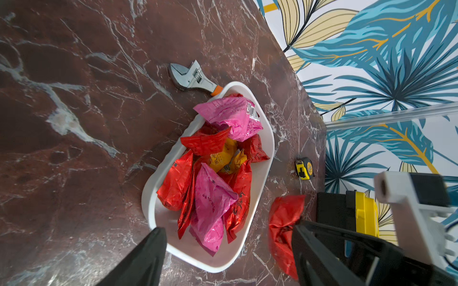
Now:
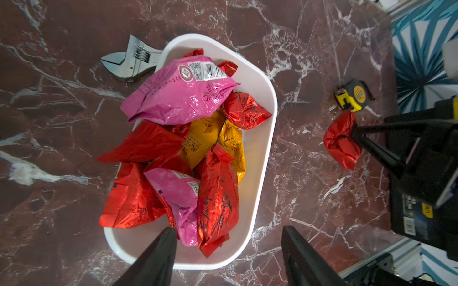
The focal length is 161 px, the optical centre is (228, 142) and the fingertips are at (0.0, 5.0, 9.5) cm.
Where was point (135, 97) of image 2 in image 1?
[209, 106]
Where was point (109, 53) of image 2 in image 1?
[176, 63]
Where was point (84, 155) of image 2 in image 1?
[123, 129]
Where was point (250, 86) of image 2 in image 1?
[261, 133]
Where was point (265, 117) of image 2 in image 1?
[266, 158]
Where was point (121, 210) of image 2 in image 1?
[172, 187]
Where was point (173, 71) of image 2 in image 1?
[244, 104]
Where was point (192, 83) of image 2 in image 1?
[248, 116]
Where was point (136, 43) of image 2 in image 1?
[197, 67]
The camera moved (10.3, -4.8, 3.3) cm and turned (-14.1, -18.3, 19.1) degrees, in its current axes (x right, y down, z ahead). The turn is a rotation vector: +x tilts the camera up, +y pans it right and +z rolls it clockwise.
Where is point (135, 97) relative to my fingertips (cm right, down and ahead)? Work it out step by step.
In image 1: (209, 106)
Lens distortion: small
Without the rotation = (209, 106) rotated by (14.1, 18.3, -19.1) degrees = (242, 62)
Disparity in x = 242 − 135 = 107 px
Pixels from centre = 242 − 228 = 14 px
Depth = (focal length × move right − pixels from centre × move ahead) ÷ disparity = (161 × 10.3 − 14 × 3.3) ÷ 107 = (1658.3 − 46.2) ÷ 107 = 1612.1 ÷ 107 = 15.1 cm
Right of the camera ≈ -8.8 cm
Down from the camera ≈ -4.0 cm
Offset = (right, down, depth) − fingertips = (-8.8, -4.0, 15.1) − (0.0, 5.0, 9.5) = (-8.8, -9.0, 5.6) cm
Would the fingertips close on that exact spot? no
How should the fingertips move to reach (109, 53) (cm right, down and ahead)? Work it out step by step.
In image 1: (176, 63)
Lens distortion: small
Without the rotation = (176, 63) rotated by (14.1, 18.3, -19.1) degrees = (194, 32)
Disparity in x = 194 − 109 = 85 px
Pixels from centre = 194 − 228 = -34 px
Depth = (focal length × move right − pixels from centre × move ahead) ÷ disparity = (161 × 10.3 − (-34) × 3.3) ÷ 85 = (1658.3 − (-112.2)) ÷ 85 = 1770.5 ÷ 85 = 20.8 cm
Right of the camera ≈ -15.4 cm
Down from the camera ≈ -10.8 cm
Offset = (right, down, depth) − fingertips = (-15.4, -10.8, 20.8) − (0.0, 5.0, 9.5) = (-15.4, -15.8, 11.3) cm
Would the fingertips close on that exact spot? no
